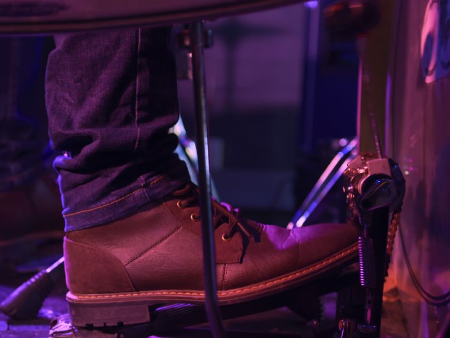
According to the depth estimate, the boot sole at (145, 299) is 856 mm from the camera.
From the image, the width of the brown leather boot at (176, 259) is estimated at 115 mm.
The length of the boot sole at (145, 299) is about 294 mm.
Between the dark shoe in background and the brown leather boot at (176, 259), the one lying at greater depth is the dark shoe in background.
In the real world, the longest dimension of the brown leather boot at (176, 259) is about 294 mm.
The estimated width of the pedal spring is 13 mm.
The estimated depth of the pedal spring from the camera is 768 mm.
